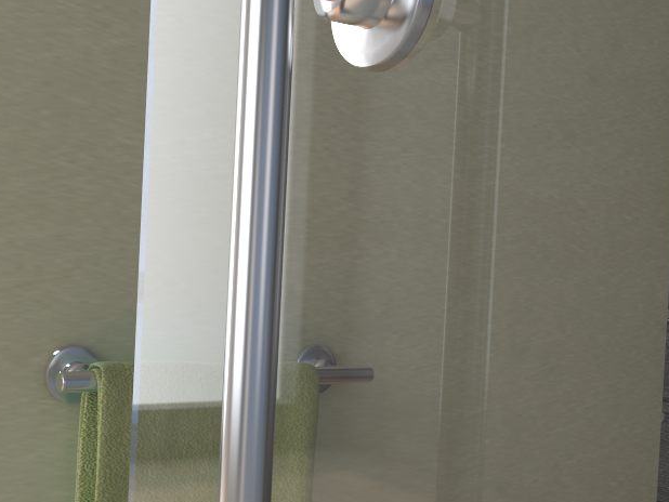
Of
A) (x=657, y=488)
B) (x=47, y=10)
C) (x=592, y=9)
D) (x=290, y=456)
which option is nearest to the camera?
(x=657, y=488)

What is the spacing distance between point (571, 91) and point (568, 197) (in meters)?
0.03

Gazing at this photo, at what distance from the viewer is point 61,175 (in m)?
0.74

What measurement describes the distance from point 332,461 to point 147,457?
0.47ft

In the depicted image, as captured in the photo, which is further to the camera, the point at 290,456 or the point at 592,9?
the point at 290,456

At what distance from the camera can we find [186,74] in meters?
0.42

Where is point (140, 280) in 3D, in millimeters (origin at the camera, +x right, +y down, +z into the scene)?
(-91, 14, 446)

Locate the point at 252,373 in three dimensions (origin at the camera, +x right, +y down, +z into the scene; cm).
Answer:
(-2, 4, 27)

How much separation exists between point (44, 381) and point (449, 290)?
0.53m

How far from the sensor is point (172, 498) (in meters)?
0.41

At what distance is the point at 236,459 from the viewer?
273 mm

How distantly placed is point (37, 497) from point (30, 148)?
10.7 inches

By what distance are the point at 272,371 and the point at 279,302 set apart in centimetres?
2

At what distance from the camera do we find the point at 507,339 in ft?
0.85

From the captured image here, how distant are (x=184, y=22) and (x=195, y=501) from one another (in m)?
0.21

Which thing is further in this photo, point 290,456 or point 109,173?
point 109,173

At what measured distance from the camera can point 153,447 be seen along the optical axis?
426 millimetres

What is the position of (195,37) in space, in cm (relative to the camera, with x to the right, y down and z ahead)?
(-6, -9, 41)

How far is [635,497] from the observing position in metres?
0.22

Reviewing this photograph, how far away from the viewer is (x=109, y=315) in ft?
2.52

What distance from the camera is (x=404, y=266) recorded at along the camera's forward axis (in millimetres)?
294

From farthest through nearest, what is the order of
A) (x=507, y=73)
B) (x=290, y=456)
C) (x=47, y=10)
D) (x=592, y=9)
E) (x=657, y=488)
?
(x=47, y=10)
(x=290, y=456)
(x=507, y=73)
(x=592, y=9)
(x=657, y=488)

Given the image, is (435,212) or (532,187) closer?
(532,187)
